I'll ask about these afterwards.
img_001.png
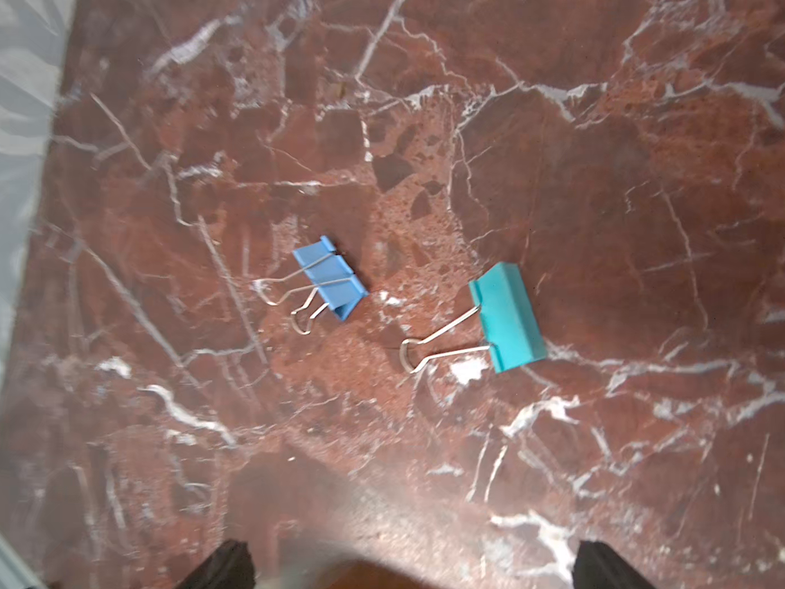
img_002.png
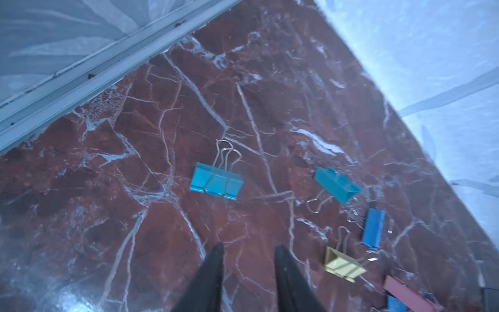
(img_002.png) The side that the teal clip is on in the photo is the right.
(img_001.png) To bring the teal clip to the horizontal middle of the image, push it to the left.
